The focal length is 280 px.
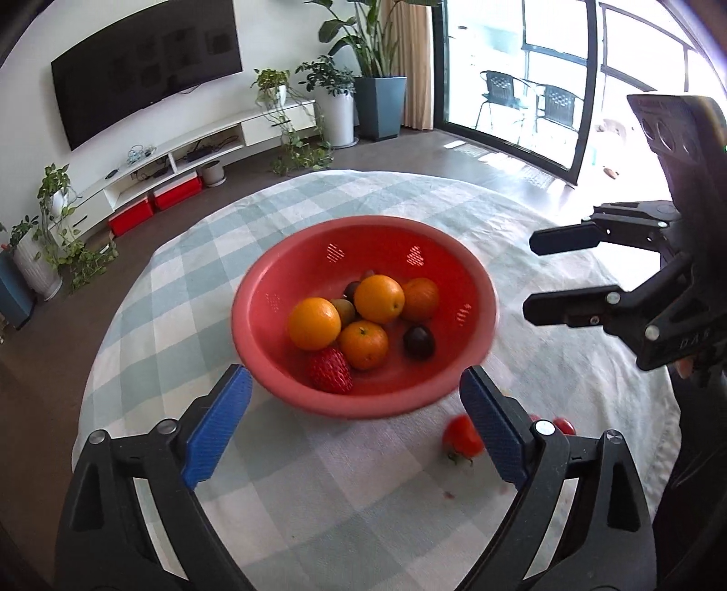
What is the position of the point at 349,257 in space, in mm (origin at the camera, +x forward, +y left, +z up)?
(276, 5, 34)

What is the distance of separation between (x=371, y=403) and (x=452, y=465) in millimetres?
87

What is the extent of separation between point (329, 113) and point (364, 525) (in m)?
2.12

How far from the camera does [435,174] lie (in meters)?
1.55

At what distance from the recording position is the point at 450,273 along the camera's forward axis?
9.00 inches

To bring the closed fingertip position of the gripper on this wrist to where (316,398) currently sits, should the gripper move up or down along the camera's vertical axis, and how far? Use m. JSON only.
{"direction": "down", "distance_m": 0.022}

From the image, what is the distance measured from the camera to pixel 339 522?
13.5 cm

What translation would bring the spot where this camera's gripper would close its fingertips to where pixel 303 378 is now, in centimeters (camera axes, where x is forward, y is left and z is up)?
(5.9, 3.6, -2.7)

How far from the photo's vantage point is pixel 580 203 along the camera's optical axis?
1.32 m

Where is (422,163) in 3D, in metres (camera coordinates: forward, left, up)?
(1.668, -0.445, 0.833)

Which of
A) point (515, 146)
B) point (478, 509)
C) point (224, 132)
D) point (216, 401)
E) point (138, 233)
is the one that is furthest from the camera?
point (515, 146)

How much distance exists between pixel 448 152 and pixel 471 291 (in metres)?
2.00

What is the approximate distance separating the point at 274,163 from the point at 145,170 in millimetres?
970

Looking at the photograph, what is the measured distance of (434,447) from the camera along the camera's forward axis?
0.17 meters

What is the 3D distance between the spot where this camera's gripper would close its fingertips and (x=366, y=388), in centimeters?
7.4

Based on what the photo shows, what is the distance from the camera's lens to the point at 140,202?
1411 mm

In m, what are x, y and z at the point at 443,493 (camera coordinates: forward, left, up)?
(0.144, -0.059, -0.134)

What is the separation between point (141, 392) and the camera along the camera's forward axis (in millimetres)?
197

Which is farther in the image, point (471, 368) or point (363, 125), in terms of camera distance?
point (363, 125)

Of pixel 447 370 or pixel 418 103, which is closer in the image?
pixel 447 370

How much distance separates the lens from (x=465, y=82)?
75.49 inches

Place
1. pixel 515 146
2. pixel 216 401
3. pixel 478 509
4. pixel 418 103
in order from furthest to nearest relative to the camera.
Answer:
pixel 418 103
pixel 515 146
pixel 478 509
pixel 216 401

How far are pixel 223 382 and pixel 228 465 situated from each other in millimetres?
121

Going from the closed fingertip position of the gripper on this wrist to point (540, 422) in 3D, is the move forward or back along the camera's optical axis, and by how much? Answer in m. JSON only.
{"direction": "back", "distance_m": 0.064}

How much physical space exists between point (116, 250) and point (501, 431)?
195.1 cm

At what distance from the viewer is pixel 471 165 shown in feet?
5.42

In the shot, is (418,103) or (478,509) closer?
(478,509)
